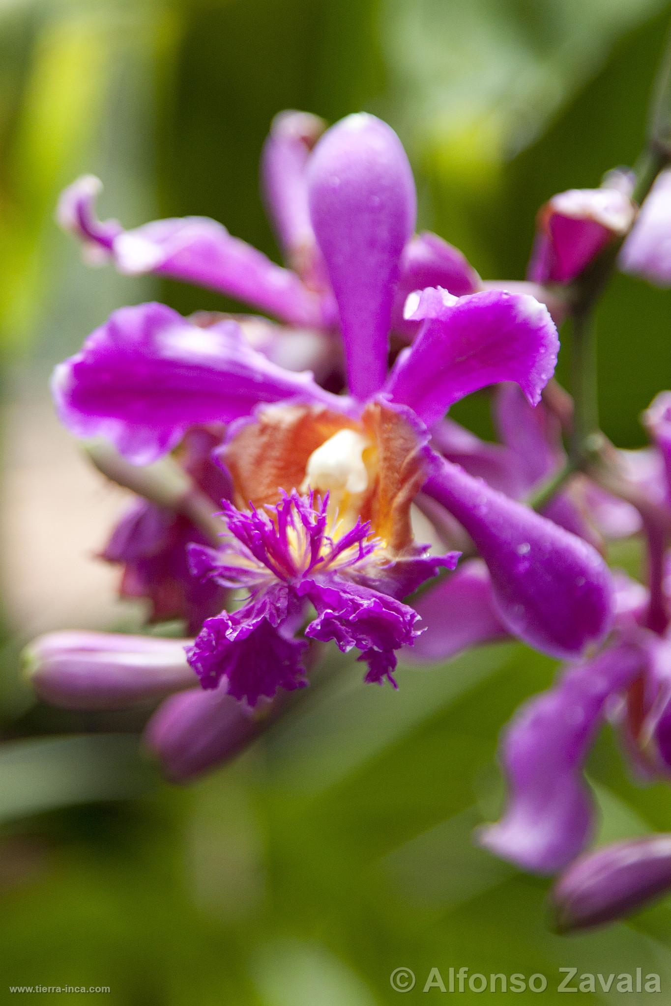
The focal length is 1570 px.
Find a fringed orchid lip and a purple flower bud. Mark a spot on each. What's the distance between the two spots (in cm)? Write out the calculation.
Fringed orchid lip: pixel (316, 544), depth ≈ 13.4 cm
Purple flower bud: pixel (104, 668), depth ≈ 14.7 cm
Offset across the image ≈ 2.3 cm
Depth offset = 14.7 - 13.4 = 1.3 cm
Distance = √(offset across the image² + depth offset²) = √(2.3² + 1.3²) = 2.6 cm
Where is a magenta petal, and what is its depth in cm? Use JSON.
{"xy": [166, 380], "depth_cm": 14.5}
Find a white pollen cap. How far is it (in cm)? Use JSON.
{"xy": [338, 465], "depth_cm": 14.0}
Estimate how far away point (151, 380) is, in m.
0.144
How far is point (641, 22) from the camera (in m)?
0.209
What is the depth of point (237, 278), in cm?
17.2
